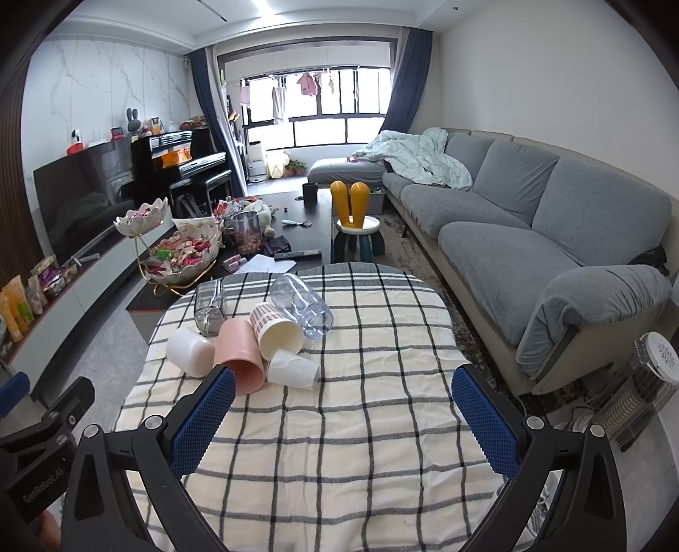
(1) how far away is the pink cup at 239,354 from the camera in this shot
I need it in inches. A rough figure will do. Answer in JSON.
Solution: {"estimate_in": 12}
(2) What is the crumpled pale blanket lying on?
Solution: The pale blanket is lying on the grey sofa.
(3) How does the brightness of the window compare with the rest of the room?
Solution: The window at the back is much brighter than the rest of the room and looks washed out.
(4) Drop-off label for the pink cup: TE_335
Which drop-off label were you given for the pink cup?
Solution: TE_335
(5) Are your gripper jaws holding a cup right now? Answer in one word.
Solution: No
